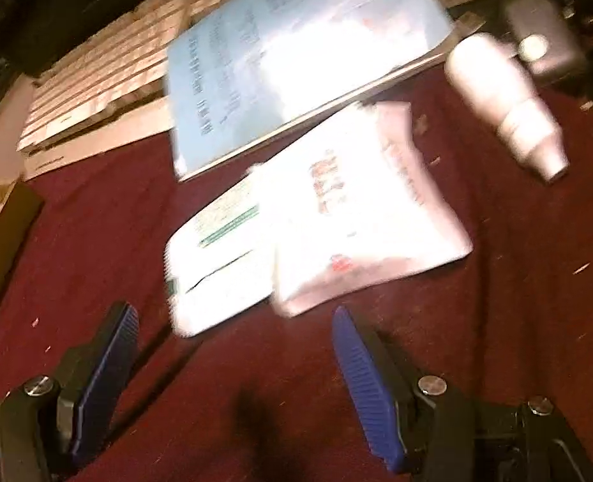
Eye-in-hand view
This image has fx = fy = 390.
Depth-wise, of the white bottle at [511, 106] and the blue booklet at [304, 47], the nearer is the white bottle.
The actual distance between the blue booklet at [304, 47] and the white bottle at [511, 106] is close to 10 centimetres.
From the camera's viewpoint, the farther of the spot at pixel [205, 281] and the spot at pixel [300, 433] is the spot at pixel [205, 281].
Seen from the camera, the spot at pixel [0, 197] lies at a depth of 33 centimetres.
